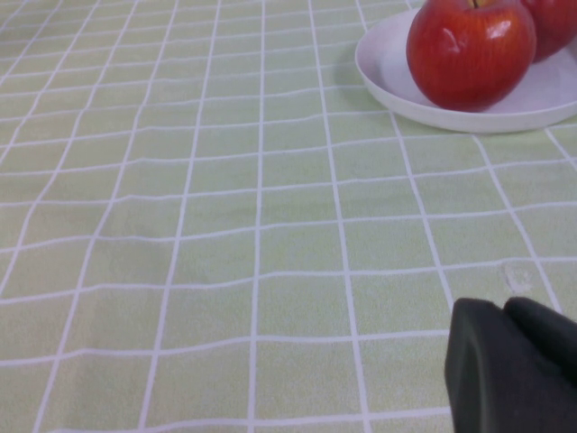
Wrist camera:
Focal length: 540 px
Q1. Measure the straight-line distance from the white plate at (388, 81) to the green checked tablecloth at (226, 226).
(A) 18.7 cm
(B) 9.9 cm
A1. A

Q2. Tell me: the white plate at (388, 81) or the green checked tablecloth at (226, 226), which is nearer the camera?
(A) the white plate
(B) the green checked tablecloth
A2. B

Q3. distance from camera to the spot at pixel (106, 59)?
(A) 49.7 cm
(B) 83.8 cm
A3. A

Q4. At what distance from the camera does the spot at pixel (453, 222) appear?
(A) 59.2 cm
(B) 30.0 cm
A4. B

Q5. For this image, is the camera closer to the spot at pixel (261, 207) or not, when compared with the spot at pixel (251, 57)?
(A) No
(B) Yes
A5. B

Q6. depth from camera for the spot at pixel (99, 313)
(A) 13.4 cm
(B) 27.7 cm
A6. B

